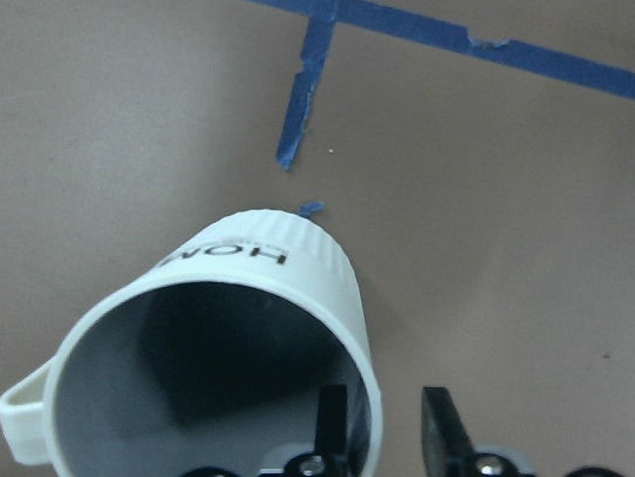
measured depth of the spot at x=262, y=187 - 29.4 cm
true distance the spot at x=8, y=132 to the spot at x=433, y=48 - 22.2 cm
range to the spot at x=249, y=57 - 28.1 cm
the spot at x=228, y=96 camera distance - 28.6 cm
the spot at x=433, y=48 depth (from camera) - 27.9 cm
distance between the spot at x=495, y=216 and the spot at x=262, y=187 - 12.7 cm
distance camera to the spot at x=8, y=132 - 29.0 cm
